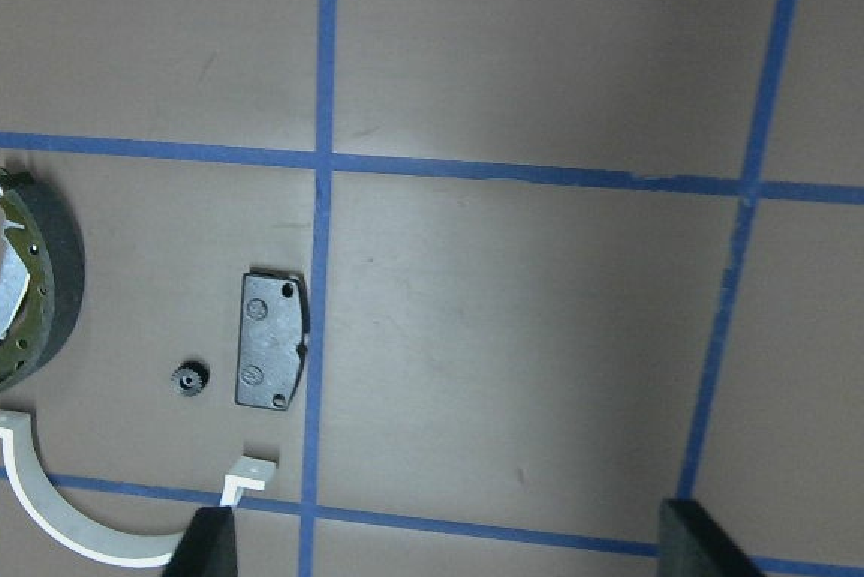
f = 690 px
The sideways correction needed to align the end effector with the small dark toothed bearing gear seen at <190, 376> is 14 cm to the left.
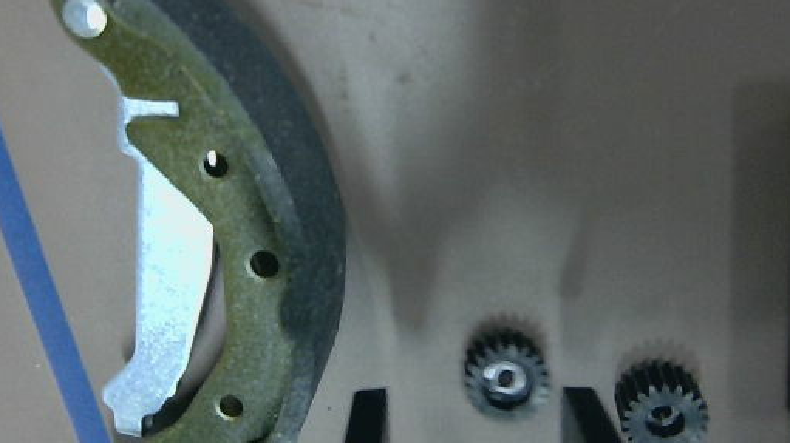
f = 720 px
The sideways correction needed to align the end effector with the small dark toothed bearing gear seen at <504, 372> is 1 cm to the right.
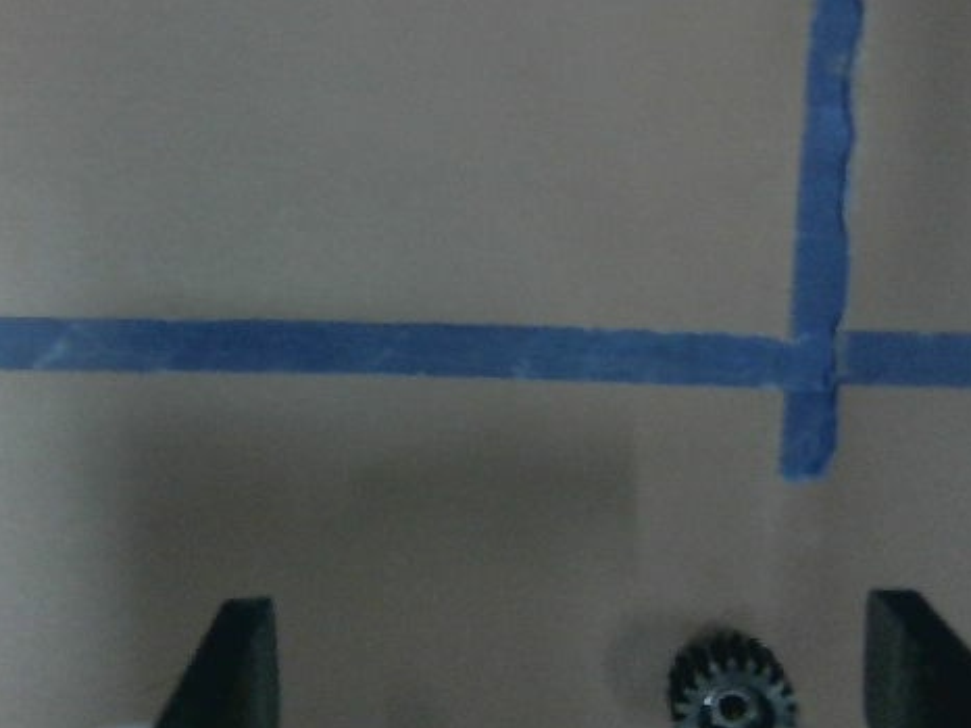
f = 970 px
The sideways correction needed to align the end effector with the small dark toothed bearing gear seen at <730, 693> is 3 cm to the right.
